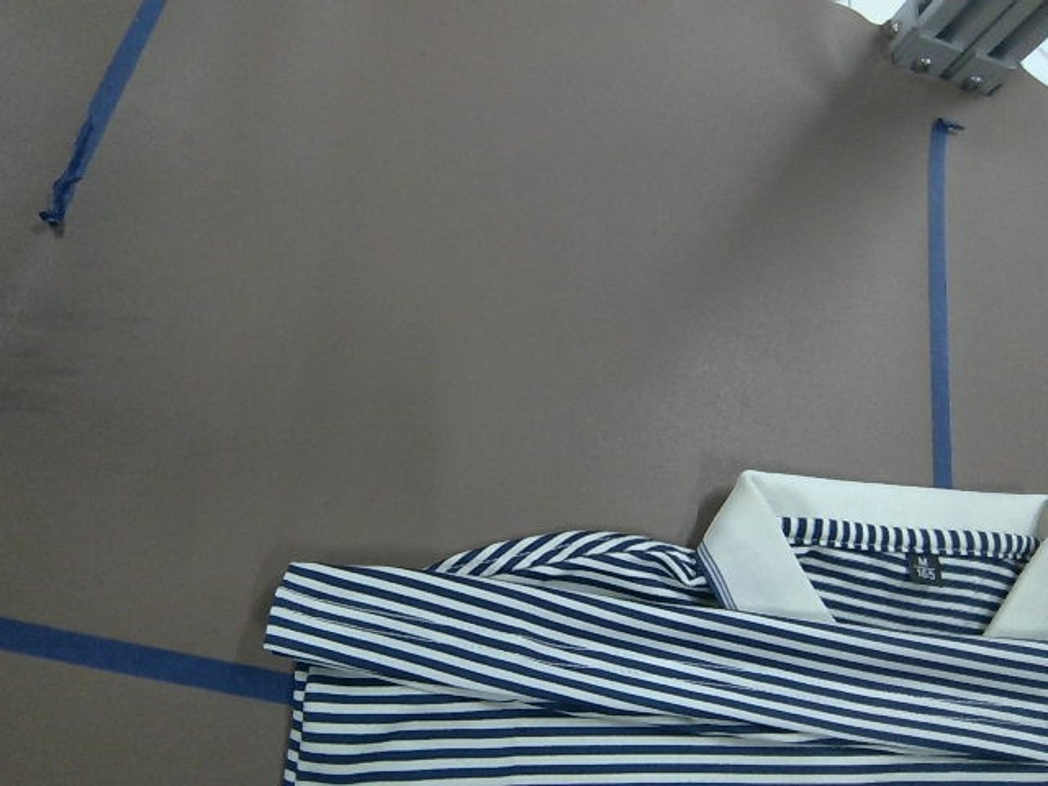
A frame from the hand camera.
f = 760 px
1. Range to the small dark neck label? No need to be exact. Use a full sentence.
From where the picture was taken, the small dark neck label is about 13 inches away.
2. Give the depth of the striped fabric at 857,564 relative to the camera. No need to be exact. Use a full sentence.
The image puts the striped fabric at 857,564 at a depth of 12 inches.
